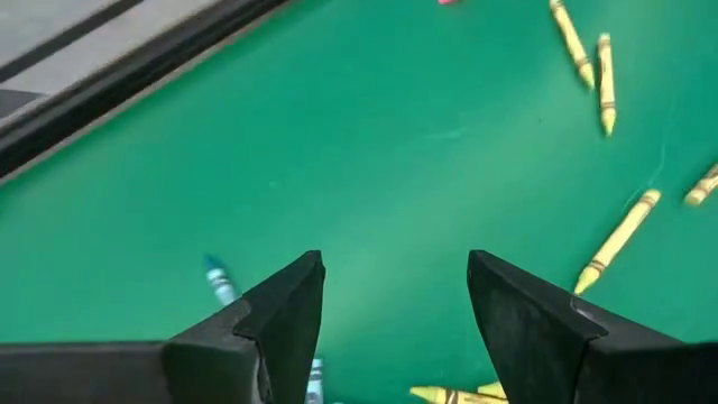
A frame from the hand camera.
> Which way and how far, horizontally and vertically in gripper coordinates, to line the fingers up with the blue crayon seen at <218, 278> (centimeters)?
The sideways and vertical offset from the gripper's axis to the blue crayon seen at <218, 278> is 10.2 centimeters left and 6.7 centimeters down.
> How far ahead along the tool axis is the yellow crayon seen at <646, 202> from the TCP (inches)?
5.3 inches forward.
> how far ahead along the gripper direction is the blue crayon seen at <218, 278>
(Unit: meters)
0.103 meters.
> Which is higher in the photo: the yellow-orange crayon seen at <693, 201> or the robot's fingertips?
In the photo, the yellow-orange crayon seen at <693, 201> appears higher than the robot's fingertips.
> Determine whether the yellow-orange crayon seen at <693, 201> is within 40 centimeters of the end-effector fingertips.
yes
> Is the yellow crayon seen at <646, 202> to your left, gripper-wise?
no
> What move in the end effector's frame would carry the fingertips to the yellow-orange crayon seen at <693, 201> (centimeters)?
It's 21.7 centimeters right, 2.6 centimeters down and 13.7 centimeters forward.
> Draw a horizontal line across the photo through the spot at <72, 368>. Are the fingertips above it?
Yes.
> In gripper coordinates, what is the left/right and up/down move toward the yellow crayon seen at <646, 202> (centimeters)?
The in-plane displacement from the gripper axis to the yellow crayon seen at <646, 202> amounts to 18.3 centimeters right and 2.6 centimeters down.
